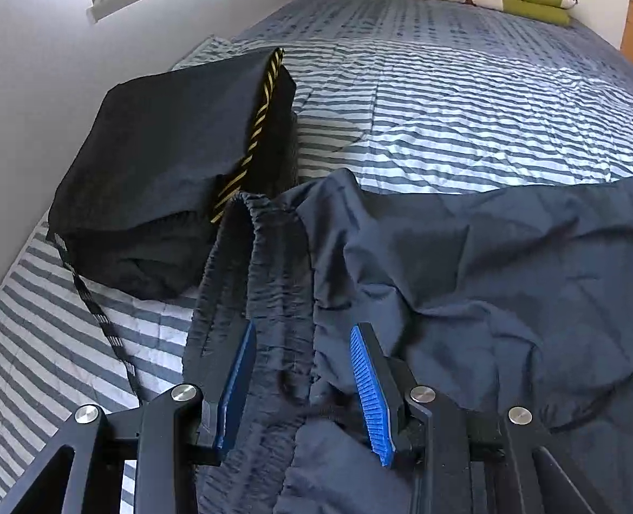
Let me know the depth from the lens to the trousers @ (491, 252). 219 mm
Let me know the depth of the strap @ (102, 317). 247 mm
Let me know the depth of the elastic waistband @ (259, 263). 219 mm
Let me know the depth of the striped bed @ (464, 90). 433 mm
